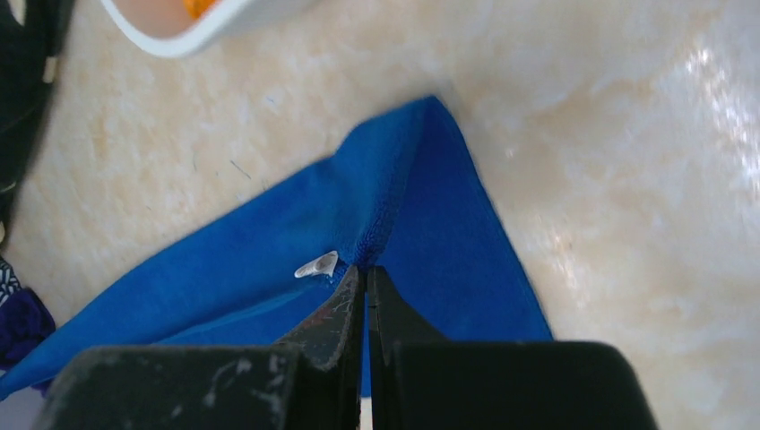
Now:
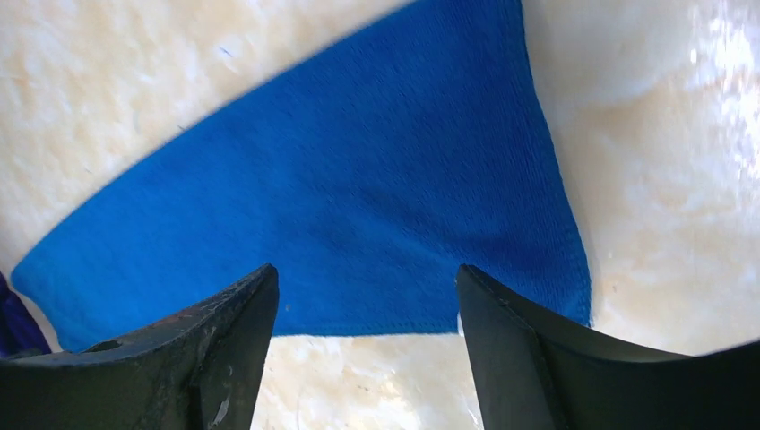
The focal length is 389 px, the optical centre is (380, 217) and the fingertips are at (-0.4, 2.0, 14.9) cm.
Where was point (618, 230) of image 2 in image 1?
[567, 200]
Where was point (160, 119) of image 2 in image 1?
[216, 157]
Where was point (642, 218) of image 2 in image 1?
[580, 188]
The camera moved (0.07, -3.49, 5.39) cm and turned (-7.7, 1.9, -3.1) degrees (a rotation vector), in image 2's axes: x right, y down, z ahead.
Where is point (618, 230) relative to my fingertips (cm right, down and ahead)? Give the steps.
In image 1: (567, 200)
Lens distortion: small
Corrected for the turn = (567, 200) rotated by (7.7, -1.9, 3.1) degrees = (556, 158)
Disparity in y = 158 - 230 = -72 px
Pixels from centre = 158 - 217 = -59 px
Depth = (focal length * move down - pixels from centre * move ahead) / disparity = (389 * (-3.49) - (-59) * 5.39) / (-72) = (-1357.61 - (-318.01)) / (-72) = -1039.6 / (-72) = 14.4 cm
Right of the camera = (x - centre x) * depth / focal length = (618 - 380) * 14.4 / 389 = 8.8 cm
Down from the camera = (y - centre y) * depth / focal length = (230 - 217) * 14.4 / 389 = 0.5 cm
From the fingertips = (right, down, depth) - fingertips = (8.8, 0.5, 14.4) - (-0.4, 2.0, 14.9) = (9.2, -1.5, -0.5) cm
Between the fingers? no
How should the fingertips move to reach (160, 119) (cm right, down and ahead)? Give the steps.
In image 1: (216, 157)
Lens distortion: small
Corrected for the turn = (216, 157) rotated by (7.7, -1.9, 3.1) degrees = (200, 91)
Disparity in x = 200 - 160 = 40 px
Pixels from centre = 200 - 380 = -180 px
Depth = (focal length * move right - pixels from centre * move ahead) / disparity = (389 * 0.07 - (-180) * 5.39) / 40 = (27.23 - (-970.2)) / 40 = 997.43 / 40 = 24.9 cm
Right of the camera ≈ -14.2 cm
Down from the camera ≈ -6.4 cm
From the fingertips = (right, down, depth) - fingertips = (-14.2, -6.4, 24.9) - (-0.4, 2.0, 14.9) = (-13.8, -8.4, 10.0) cm
Between the fingers? no
